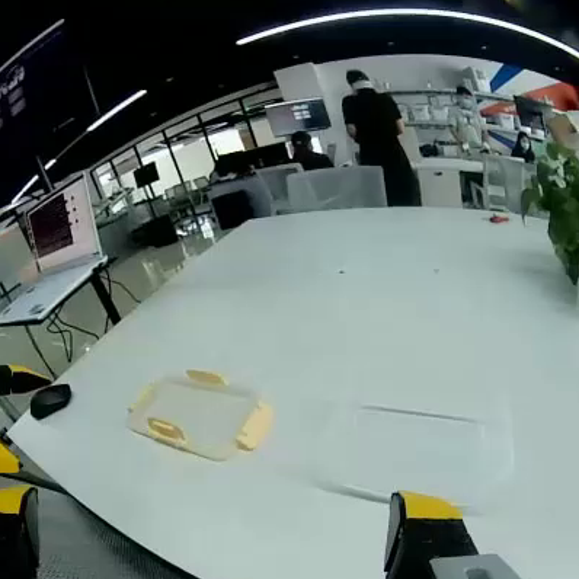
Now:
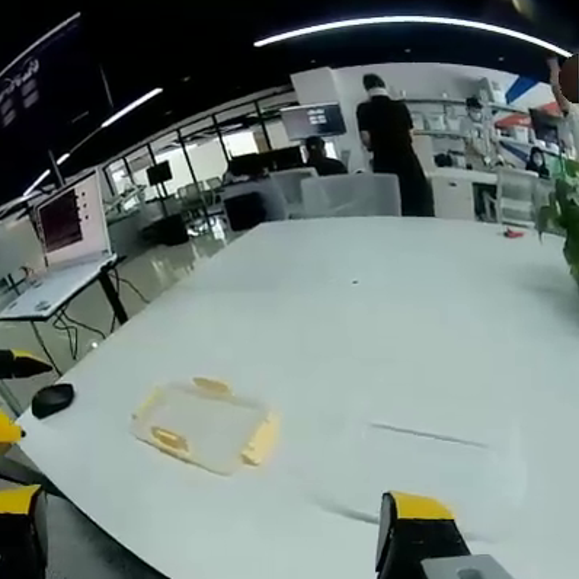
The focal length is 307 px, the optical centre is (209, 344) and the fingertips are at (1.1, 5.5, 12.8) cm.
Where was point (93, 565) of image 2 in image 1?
[101, 558]
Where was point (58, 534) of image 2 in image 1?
[58, 531]
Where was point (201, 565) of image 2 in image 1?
[205, 550]
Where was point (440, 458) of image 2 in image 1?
[432, 438]
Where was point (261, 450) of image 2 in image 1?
[254, 435]
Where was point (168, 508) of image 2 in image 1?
[168, 496]
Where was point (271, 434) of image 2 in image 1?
[264, 420]
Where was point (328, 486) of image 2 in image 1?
[323, 467]
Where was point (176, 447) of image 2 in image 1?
[172, 436]
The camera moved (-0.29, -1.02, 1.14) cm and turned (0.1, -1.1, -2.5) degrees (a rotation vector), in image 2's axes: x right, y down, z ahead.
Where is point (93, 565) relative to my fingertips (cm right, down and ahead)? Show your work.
Same point in image 1: (101, 558)
Lens distortion: too large to triangulate
Depth ~ 23.3 cm
Right of the camera ~ -11.6 cm
Down from the camera ~ 22.2 cm
From the fingertips = (right, down, depth) - fingertips = (-11.6, 22.2, 23.3) - (1.1, 5.5, 12.8) = (-12.7, 16.7, 10.5) cm
If I closed now, would that point be between the fingertips? no
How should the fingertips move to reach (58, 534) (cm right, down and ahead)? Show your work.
Same point in image 1: (58, 531)
Lens distortion: too large to triangulate
Depth ~ 25.9 cm
Right of the camera ~ -16.4 cm
Down from the camera ~ 20.9 cm
From the fingertips = (right, down, depth) - fingertips = (-16.4, 20.9, 25.9) - (1.1, 5.5, 12.8) = (-17.5, 15.4, 13.1) cm
If I closed now, would that point be between the fingertips? no
